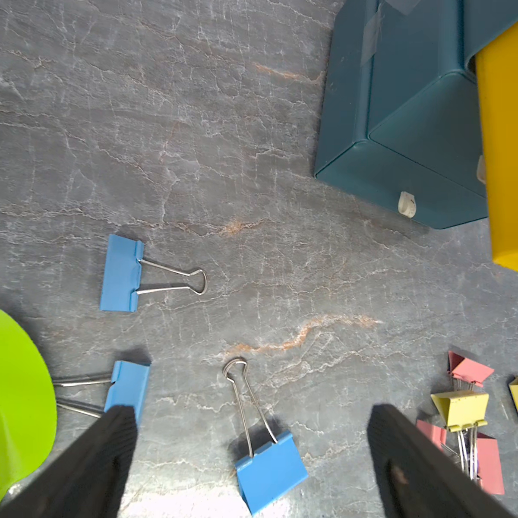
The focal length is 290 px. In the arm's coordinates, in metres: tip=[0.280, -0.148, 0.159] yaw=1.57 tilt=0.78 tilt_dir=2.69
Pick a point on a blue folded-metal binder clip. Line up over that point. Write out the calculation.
Blue folded-metal binder clip: pixel (129, 374)
Spot straight below the gripper: (173, 363)
Gap right in the picture ≈ -0.032 m
Gap up in the picture ≈ -0.005 m
Picture right, in the arm's axes = (cos(yaw), sin(yaw)) = (cos(1.57), sin(1.57)) = (0.001, 1.000)
Picture up, in the arm's axes = (-sin(yaw), cos(yaw)) = (-1.000, 0.001)
Move = gap right * picture right + gap up * picture up = -0.032 * (0.001, 1.000) + (-0.005) * (-1.000, 0.001) = (0.005, -0.032) m
Target = tip + move = (0.280, -0.148) + (0.005, -0.032) = (0.285, -0.180) m
Length of the move = sqrt(0.005^2 + (-0.032)^2) = 0.032 m
Lined up before the move (within 0.02 m)? 0.032 >= 0.02, so no
